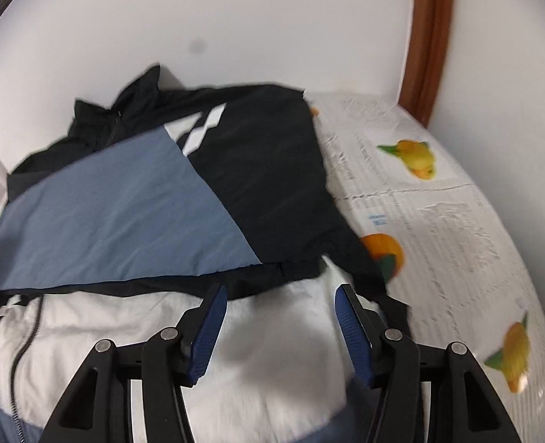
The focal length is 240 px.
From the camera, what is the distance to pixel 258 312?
13.8 cm

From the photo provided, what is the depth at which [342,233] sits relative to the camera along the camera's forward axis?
0.15 m

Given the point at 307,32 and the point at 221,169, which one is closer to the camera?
the point at 221,169

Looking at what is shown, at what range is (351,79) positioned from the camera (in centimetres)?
35.9

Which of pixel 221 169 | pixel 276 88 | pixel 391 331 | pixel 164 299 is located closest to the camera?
pixel 391 331

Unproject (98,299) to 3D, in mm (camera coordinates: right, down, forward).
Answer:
(-148, 65, 151)

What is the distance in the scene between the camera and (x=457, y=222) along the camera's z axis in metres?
0.17

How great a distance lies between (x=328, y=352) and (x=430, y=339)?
7.2cm

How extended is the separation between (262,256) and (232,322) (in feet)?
0.15

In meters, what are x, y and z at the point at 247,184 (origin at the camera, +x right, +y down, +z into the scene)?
(-0.019, -0.029, 0.179)

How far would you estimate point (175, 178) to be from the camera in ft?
0.63

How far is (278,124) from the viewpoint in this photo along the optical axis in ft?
0.87

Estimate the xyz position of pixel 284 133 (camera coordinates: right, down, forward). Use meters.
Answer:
(0.013, -0.098, 0.248)

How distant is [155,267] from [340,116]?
11.36 inches

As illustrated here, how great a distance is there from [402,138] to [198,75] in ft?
1.06

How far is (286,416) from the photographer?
98 mm

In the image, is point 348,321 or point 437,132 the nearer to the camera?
point 348,321

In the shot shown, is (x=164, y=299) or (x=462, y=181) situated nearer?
(x=164, y=299)

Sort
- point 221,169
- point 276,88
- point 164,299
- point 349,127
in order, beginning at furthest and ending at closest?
point 276,88, point 349,127, point 221,169, point 164,299

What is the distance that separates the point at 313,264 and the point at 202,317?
0.08 meters

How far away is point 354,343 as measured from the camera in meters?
0.07

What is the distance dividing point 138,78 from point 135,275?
340 mm

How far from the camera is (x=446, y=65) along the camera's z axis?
262 millimetres
